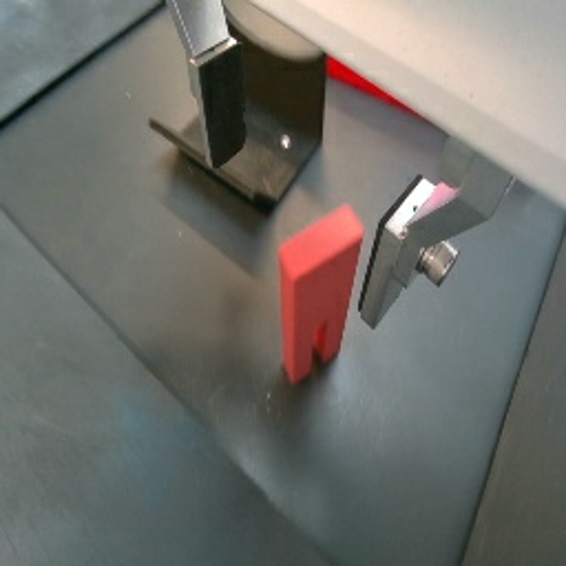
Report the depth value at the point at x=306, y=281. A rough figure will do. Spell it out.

sixteen centimetres

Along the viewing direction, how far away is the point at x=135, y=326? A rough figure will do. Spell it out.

twenty-six centimetres

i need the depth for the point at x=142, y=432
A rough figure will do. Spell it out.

twenty centimetres

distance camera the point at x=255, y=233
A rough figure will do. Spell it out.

thirty centimetres

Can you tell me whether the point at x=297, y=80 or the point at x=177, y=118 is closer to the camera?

the point at x=297, y=80

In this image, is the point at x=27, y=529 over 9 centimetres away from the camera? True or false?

true

